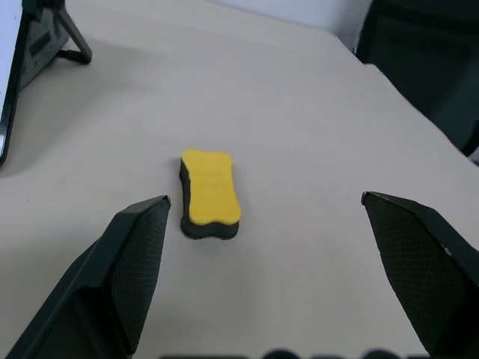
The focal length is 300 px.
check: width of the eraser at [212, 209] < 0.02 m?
no
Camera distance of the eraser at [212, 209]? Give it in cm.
17.3 cm
